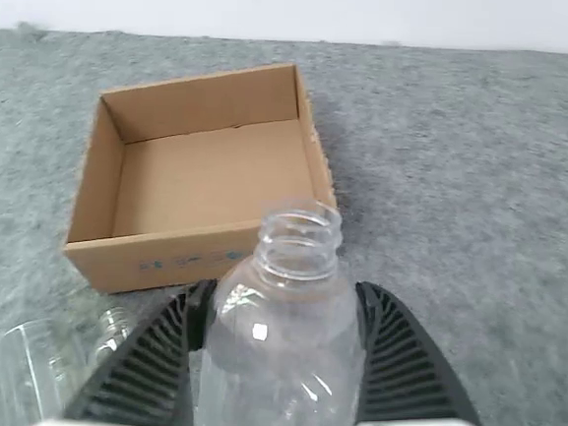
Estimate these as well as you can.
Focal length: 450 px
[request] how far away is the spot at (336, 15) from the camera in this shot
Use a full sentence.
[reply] The range from the camera to the spot at (336, 15) is 46.3 cm.
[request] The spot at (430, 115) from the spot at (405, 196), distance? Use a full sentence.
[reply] A straight line from the spot at (430, 115) to the spot at (405, 196) would be 9.7 cm long.
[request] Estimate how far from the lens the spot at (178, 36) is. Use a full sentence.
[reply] The spot at (178, 36) lies at roughly 51.2 cm from the camera.
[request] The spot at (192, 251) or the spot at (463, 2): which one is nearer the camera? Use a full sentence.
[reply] Of the two, the spot at (192, 251) and the spot at (463, 2), the one nearest the camera is the spot at (192, 251).
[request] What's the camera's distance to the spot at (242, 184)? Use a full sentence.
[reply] From the viewpoint of this photo, the spot at (242, 184) is 34.8 cm away.
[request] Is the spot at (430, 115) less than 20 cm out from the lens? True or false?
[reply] False
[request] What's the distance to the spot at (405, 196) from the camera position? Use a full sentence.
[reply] The spot at (405, 196) has a depth from the camera of 31.9 cm.
